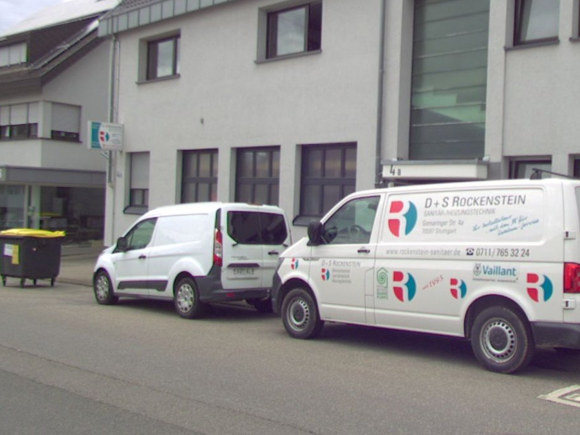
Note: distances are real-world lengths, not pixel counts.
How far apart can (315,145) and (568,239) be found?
886 cm

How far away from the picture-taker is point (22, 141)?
26808 mm

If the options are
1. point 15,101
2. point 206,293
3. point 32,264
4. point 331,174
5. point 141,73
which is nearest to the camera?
point 206,293

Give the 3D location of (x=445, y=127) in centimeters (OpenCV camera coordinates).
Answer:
(298, -168, 1193)

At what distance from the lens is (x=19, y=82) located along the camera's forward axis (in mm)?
26403

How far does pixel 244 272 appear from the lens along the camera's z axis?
10282 mm

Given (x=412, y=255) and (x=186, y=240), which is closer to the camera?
(x=412, y=255)

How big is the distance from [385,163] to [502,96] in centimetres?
263

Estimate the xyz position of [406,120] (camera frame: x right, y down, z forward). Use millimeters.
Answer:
(2329, -1875, 12538)

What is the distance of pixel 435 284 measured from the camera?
6.76m

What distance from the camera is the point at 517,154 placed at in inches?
412

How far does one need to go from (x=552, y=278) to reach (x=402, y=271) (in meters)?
1.79

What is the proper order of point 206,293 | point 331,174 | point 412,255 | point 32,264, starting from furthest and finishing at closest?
point 32,264, point 331,174, point 206,293, point 412,255

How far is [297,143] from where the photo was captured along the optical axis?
1457 centimetres

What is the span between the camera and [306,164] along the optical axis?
14.7 meters

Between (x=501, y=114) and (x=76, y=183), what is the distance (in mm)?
19457

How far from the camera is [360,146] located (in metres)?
13.1

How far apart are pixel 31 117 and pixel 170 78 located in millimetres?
7441

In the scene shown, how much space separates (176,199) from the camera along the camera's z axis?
719 inches

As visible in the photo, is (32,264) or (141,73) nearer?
(32,264)

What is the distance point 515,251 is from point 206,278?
5313 mm

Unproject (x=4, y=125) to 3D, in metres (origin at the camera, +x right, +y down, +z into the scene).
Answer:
(-11.37, -3.64, 27.79)

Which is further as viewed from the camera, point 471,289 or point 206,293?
point 206,293
